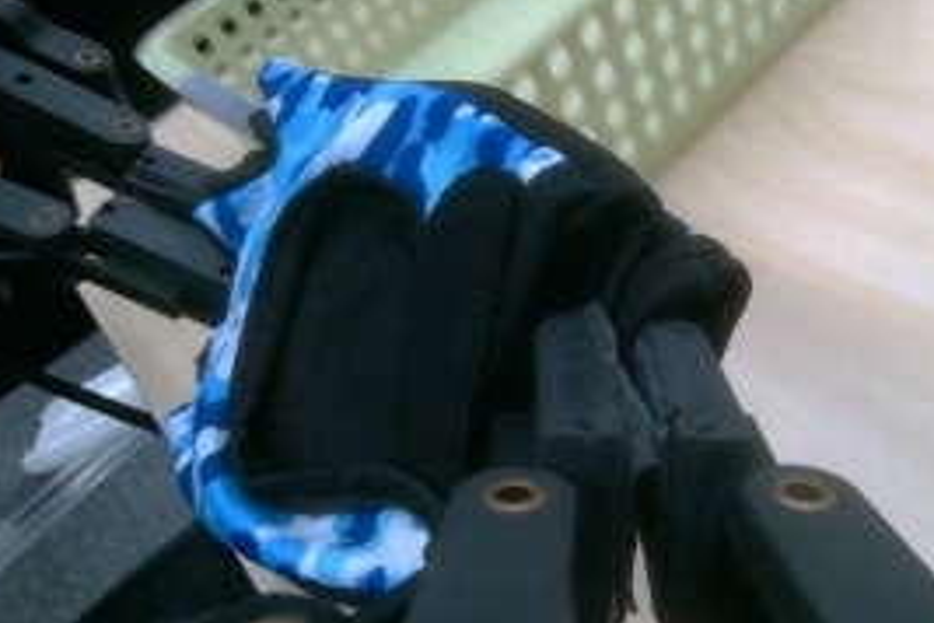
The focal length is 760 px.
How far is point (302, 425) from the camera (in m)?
0.112
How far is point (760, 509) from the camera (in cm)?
6.7
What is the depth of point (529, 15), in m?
0.403
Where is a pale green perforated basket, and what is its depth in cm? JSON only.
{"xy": [617, 8], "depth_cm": 23.2}
